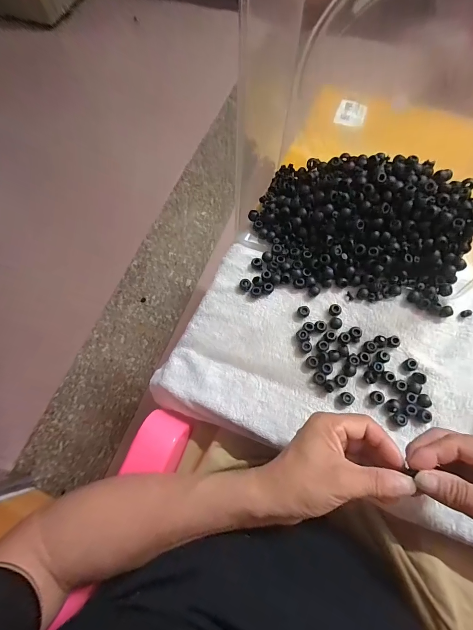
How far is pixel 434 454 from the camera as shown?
247 millimetres

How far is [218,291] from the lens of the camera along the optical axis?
1.341ft

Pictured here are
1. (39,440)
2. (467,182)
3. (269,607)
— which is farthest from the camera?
(39,440)

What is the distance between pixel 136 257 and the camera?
3.421 feet

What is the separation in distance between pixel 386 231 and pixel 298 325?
0.526ft

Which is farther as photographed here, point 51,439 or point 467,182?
point 51,439

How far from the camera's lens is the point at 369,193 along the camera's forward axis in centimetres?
37.4

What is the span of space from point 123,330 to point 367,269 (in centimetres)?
77.6

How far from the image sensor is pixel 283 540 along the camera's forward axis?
356mm

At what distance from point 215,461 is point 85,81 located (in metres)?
1.041

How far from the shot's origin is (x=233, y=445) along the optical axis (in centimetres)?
38.5

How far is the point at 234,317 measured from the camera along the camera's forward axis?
400 millimetres

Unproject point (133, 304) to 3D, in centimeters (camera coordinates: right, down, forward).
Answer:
(-33.7, -3.5, 97.2)

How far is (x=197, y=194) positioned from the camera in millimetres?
1125

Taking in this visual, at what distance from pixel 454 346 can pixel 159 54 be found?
55.41 inches

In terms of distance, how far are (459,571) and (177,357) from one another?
0.411m

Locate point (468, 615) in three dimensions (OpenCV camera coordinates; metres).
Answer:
(0.250, 0.323, 0.321)

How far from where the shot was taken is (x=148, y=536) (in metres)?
0.269

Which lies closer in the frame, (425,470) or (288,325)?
(425,470)

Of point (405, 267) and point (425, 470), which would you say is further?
point (405, 267)

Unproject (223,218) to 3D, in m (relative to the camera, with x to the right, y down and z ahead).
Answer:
(-0.046, -0.343, 1.054)

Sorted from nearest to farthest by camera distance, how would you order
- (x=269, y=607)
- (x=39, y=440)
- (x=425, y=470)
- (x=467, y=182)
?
(x=425, y=470) → (x=269, y=607) → (x=467, y=182) → (x=39, y=440)

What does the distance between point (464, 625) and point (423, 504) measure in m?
0.141
